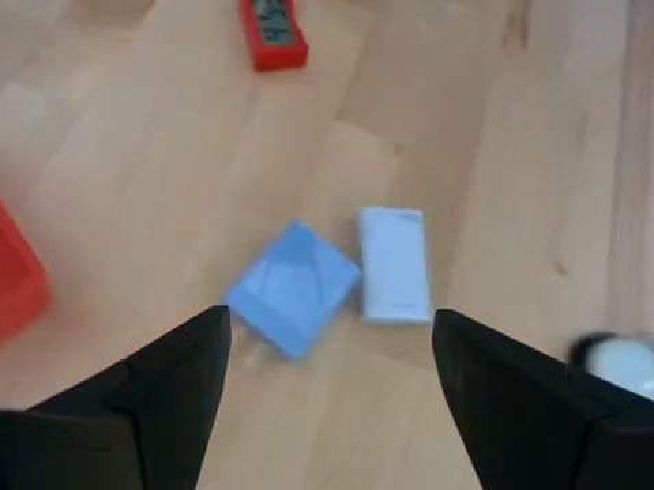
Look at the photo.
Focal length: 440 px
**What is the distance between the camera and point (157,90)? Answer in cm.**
26.3 cm

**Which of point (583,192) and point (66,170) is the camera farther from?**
Point (583,192)

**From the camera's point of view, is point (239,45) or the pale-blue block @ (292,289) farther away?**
Point (239,45)

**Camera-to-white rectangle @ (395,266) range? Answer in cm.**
23.8 cm

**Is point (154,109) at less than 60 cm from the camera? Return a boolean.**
True

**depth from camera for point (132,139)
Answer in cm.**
24.8 cm

